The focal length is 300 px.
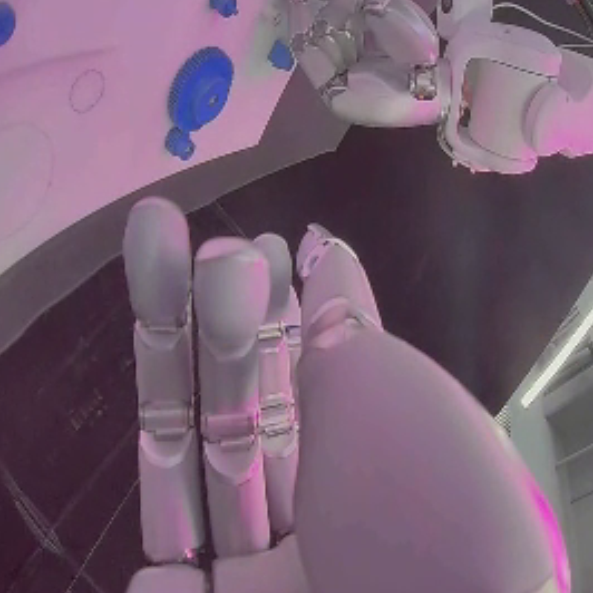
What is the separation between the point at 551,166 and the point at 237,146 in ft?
3.736

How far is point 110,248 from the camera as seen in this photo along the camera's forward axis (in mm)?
272

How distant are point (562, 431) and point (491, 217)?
8.164 ft

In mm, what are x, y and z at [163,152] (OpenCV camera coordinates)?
(-123, -104, 257)

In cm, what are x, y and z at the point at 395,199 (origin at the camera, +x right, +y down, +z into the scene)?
(33.7, -27.9, 99.9)

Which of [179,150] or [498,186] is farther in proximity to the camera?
[498,186]

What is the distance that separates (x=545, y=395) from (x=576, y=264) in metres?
1.969

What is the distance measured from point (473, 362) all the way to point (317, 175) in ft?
2.750

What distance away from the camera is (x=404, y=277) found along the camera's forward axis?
1.045 metres

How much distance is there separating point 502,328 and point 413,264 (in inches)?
16.98

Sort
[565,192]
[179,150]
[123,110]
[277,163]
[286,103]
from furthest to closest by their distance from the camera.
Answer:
1. [565,192]
2. [277,163]
3. [286,103]
4. [179,150]
5. [123,110]

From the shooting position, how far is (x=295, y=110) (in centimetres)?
43.2

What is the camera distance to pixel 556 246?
879mm

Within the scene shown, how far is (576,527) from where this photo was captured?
1.466 meters

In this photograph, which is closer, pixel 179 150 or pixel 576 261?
pixel 179 150

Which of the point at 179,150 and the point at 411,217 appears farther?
the point at 411,217

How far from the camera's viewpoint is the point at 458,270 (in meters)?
0.992

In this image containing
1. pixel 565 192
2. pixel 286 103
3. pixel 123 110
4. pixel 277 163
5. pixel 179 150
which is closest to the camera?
pixel 123 110

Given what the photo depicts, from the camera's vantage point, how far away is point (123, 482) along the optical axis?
1.938 ft

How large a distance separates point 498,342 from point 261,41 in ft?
3.832

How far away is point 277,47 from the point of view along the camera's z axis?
273 millimetres

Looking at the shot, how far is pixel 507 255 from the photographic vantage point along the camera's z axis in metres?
0.936

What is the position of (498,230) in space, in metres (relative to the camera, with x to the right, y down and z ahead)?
(0.724, -0.216, 0.928)
